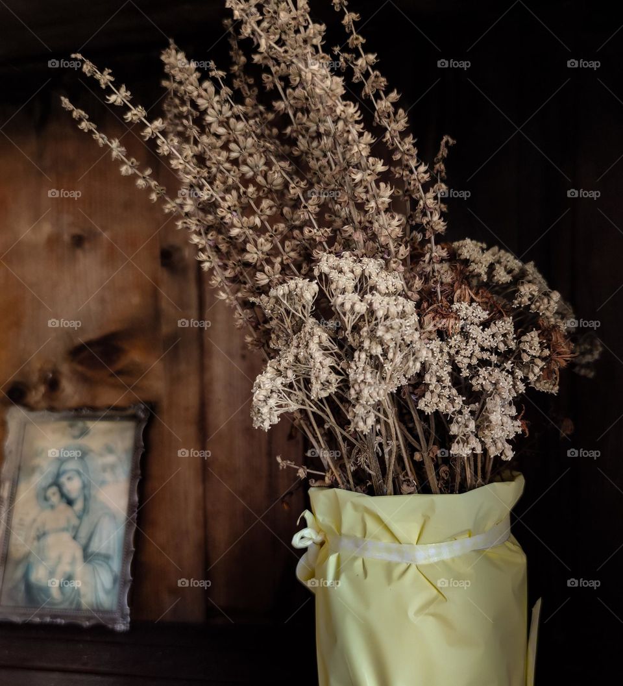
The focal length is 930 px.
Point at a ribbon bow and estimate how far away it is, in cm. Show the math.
Location: (311, 545)
Opposite edges: (306, 584), (309, 510)
Apparent size = √((309 − 306)² + (584 − 510)²) = 74 px
Physical size ≈ 4.3 cm
Depth = focal length × physical size / apparent size = 930 × 4.3 / 74 = 54.0 cm
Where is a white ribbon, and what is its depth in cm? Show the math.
Location: (421, 548)
Opposite edges: (332, 550), (507, 537)
Apparent size = √((507 − 332)² + (550 − 537)²) = 175 px
Physical size ≈ 9.7 cm
Depth = focal length × physical size / apparent size = 930 × 9.7 / 175 = 51.5 cm
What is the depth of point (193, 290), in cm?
71.5
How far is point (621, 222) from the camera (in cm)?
61.4
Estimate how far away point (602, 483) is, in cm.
62.0
